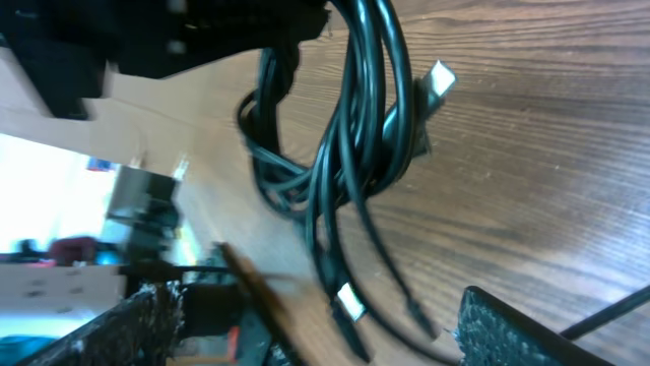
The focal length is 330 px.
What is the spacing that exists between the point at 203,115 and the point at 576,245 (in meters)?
0.834

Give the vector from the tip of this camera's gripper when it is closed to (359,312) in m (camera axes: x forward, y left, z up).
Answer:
(0.032, -0.014, -0.016)

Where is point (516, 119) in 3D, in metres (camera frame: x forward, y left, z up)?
(0.230, -0.137, 0.043)

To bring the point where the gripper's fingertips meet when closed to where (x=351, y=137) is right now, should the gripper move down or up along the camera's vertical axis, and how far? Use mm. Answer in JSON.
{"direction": "up", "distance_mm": 50}

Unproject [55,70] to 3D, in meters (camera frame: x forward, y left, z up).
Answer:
(0.100, 0.082, 0.034)

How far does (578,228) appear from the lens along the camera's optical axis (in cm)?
18.8

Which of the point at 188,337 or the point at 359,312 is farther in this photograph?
the point at 188,337

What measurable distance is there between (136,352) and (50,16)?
89mm

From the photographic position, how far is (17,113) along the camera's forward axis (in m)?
0.673

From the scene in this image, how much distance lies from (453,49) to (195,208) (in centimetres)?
62.5

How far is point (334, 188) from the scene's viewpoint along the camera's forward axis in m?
0.123

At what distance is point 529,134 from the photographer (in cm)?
22.1

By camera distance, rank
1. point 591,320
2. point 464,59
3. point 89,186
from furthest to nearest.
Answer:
point 89,186 > point 464,59 > point 591,320

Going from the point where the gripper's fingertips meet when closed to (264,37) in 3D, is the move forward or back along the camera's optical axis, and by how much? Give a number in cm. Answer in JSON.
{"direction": "forward", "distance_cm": 4.9}

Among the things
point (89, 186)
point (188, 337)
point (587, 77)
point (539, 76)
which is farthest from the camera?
point (89, 186)

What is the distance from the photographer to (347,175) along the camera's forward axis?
11.3 centimetres

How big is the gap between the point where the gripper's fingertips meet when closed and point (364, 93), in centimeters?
6.6

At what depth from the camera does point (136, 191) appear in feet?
11.621

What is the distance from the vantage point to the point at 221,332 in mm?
413

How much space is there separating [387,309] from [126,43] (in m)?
0.257

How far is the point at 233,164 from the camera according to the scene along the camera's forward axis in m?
0.622

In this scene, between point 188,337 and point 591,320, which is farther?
point 188,337

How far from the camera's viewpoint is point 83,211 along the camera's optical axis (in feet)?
10.808

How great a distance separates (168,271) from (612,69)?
42.1 centimetres

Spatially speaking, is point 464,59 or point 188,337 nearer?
point 464,59

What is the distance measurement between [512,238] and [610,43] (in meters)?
0.131

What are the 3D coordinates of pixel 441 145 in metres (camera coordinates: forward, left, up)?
(0.273, -0.099, 0.029)
